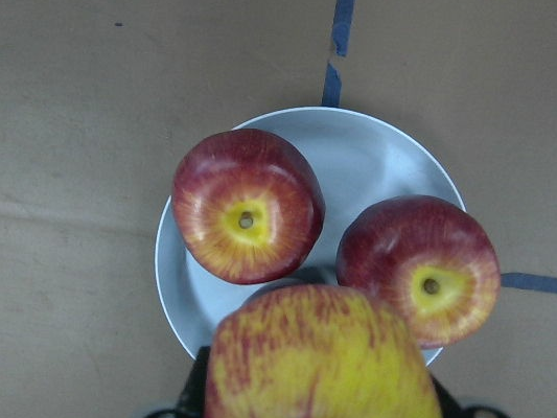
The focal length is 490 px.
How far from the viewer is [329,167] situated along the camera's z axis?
283mm

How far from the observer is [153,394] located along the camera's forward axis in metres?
0.317

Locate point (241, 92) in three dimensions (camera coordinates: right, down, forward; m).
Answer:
(-0.021, -0.067, 0.278)

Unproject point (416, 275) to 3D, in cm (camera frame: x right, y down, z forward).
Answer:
(6.4, 3.1, 22.7)

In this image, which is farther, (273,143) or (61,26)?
(61,26)

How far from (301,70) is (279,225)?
4.00 inches

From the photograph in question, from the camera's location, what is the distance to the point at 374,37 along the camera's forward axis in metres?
0.272

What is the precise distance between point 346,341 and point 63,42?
9.63 inches

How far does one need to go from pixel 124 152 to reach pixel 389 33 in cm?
16.7

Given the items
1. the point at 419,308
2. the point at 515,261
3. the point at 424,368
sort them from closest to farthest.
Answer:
the point at 424,368
the point at 419,308
the point at 515,261

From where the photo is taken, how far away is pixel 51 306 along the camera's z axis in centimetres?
30.7

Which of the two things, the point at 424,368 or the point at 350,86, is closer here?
the point at 424,368

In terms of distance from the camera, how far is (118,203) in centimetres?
29.3

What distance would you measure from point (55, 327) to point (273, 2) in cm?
24.1

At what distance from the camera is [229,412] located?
0.375ft

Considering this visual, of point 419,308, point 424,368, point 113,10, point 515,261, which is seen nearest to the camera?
point 424,368

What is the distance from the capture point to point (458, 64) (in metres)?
0.274

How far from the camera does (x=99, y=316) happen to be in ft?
1.008

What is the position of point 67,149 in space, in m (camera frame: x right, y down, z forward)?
(-0.126, -0.035, 0.286)

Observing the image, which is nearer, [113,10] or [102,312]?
[113,10]

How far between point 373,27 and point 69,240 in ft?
0.725

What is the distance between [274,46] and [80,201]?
148 mm

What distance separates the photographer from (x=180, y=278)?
0.292 m
